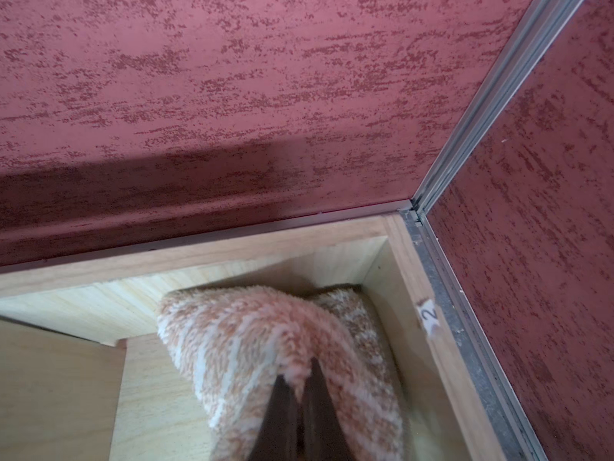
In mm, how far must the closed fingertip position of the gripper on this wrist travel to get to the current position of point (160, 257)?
76

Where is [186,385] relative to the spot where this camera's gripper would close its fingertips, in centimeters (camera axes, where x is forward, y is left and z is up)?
(9.1, 8.6, -5.6)

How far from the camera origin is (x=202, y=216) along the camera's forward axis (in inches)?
19.91

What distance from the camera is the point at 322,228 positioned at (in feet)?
0.41

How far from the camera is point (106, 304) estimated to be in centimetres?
12.9

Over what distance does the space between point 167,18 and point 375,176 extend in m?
0.41

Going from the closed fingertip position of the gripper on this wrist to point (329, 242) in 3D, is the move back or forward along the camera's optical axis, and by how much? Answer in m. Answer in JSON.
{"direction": "forward", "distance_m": 0.025}

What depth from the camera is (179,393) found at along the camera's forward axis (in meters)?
0.18

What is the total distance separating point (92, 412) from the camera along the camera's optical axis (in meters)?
0.16

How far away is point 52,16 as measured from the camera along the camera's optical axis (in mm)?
219

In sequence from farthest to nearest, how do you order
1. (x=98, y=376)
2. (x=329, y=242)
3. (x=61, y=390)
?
1. (x=98, y=376)
2. (x=61, y=390)
3. (x=329, y=242)

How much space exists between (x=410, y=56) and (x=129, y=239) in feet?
1.88

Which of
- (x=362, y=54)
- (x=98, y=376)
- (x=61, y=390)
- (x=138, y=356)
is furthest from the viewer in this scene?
(x=362, y=54)

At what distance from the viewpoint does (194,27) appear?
0.25 m

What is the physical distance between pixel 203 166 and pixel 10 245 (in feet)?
1.32

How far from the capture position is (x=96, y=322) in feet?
0.48

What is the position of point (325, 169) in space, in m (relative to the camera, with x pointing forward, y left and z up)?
(0.475, -0.033, 0.105)

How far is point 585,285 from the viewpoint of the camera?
0.34 meters

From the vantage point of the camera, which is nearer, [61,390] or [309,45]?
[61,390]

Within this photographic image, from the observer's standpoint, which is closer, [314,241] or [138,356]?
[314,241]

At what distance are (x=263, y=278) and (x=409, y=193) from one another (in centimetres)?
55.4

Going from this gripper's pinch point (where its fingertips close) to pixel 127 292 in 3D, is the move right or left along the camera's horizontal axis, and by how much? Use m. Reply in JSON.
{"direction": "left", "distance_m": 0.085}

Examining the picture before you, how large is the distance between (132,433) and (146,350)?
0.05 metres

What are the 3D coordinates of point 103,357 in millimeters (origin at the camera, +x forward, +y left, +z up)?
(176, 143, -83)

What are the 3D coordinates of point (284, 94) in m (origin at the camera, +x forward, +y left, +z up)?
(0.335, 0.030, 0.166)

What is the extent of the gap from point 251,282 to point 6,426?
127mm

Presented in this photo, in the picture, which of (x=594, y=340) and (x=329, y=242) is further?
(x=594, y=340)
